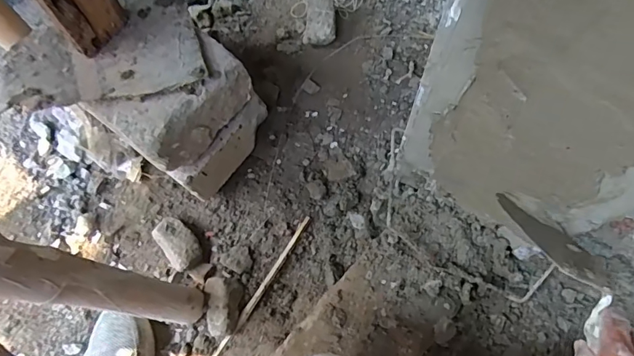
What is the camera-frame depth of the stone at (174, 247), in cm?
81.3
